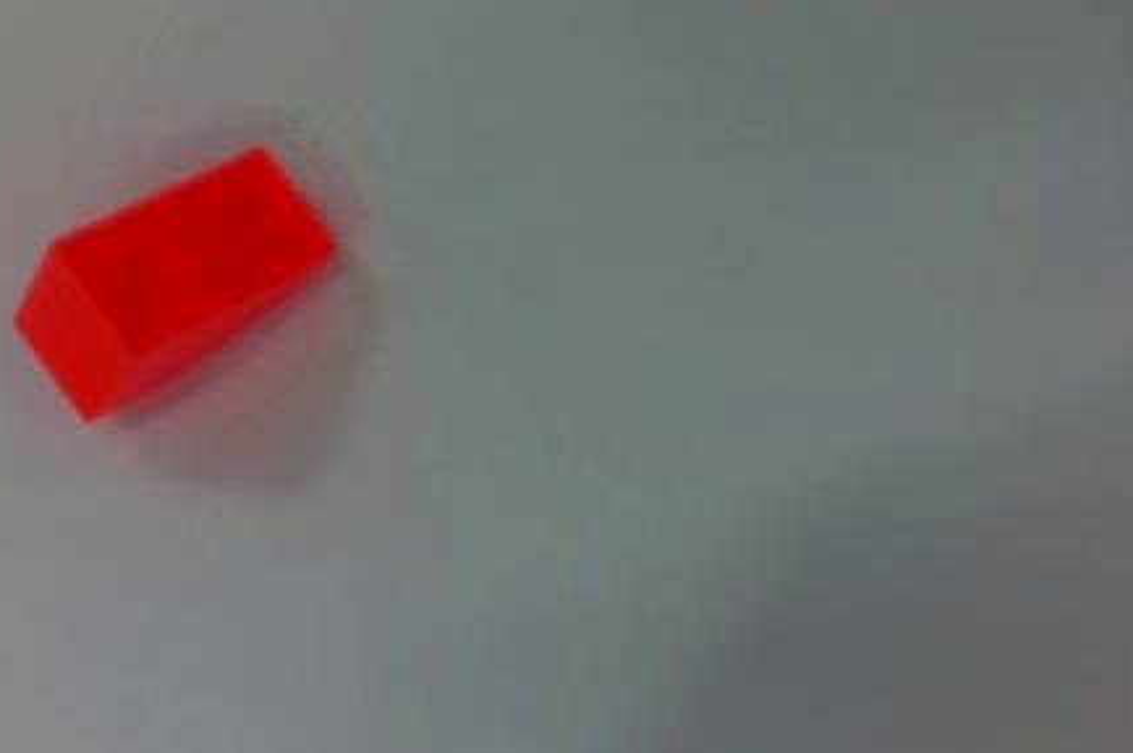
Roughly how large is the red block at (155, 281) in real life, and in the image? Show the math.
True size ≈ 3.5 cm
Edges: (41, 354), (297, 192)
Apparent size = √((297 − 41)² + (354 − 192)²) = 303 px
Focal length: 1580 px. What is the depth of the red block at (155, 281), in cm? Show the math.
Distance = focal length × true size ÷ apparent size = 1580 × 3.5 ÷ 303 = 18.3 cm
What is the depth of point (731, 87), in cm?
19.6
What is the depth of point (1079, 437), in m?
0.192
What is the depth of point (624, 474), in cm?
19.2
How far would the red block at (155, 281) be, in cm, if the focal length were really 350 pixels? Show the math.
Distance = focal length × true size ÷ apparent size = 350 × 3.5 ÷ 303 = 4.0 cm
